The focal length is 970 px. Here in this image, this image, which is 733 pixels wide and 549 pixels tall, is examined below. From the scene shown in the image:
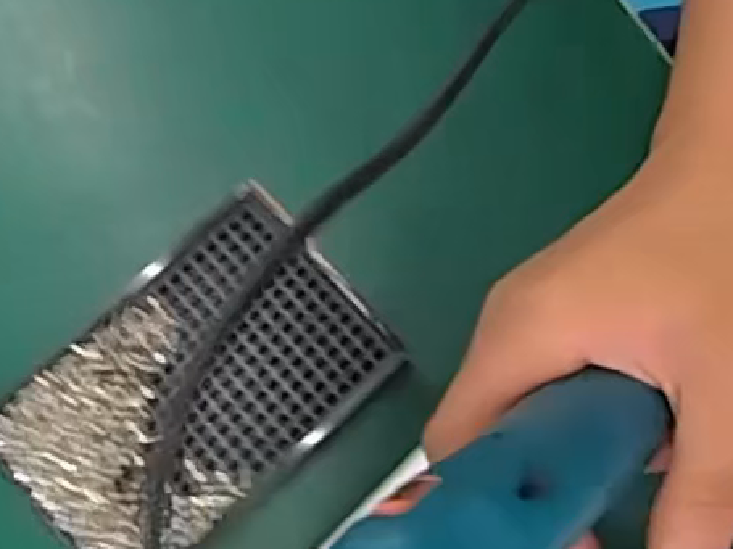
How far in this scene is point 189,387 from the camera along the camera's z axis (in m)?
0.350

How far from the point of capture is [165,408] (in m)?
0.347

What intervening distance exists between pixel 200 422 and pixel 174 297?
0.156ft

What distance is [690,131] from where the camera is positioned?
0.934 feet

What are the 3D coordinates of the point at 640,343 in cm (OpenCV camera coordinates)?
(7.0, 1.8, 25.5)

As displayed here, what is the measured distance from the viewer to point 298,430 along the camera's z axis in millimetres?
347

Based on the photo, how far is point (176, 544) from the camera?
0.336m

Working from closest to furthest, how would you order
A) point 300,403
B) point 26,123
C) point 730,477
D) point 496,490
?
point 496,490 → point 730,477 → point 300,403 → point 26,123

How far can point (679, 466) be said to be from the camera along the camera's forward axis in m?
0.249

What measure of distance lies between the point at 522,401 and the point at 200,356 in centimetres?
14.3

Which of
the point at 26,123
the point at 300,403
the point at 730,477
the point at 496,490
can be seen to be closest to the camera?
the point at 496,490

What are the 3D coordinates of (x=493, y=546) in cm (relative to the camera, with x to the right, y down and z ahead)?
(2.5, 5.5, 19.5)

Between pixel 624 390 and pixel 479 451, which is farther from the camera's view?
pixel 624 390

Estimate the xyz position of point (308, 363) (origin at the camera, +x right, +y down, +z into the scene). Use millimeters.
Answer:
(-21, 32, 354)

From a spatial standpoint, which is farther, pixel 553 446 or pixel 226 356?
pixel 226 356

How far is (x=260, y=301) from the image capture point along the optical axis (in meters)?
0.359

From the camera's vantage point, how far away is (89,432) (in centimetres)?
34.1

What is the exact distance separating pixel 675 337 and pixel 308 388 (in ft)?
0.466

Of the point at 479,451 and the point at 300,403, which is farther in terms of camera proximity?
the point at 300,403

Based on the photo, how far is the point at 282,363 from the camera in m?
0.354

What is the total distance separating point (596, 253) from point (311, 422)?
0.133m

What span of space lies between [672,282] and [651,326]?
0.013 m

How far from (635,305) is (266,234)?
154 millimetres
